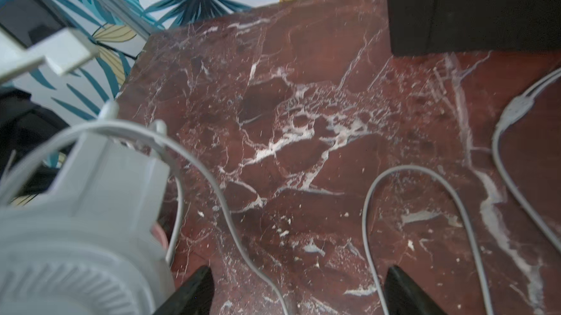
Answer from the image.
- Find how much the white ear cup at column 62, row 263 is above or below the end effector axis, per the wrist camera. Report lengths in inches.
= up 0.6
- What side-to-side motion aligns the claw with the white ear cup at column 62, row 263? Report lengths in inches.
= left 3.4
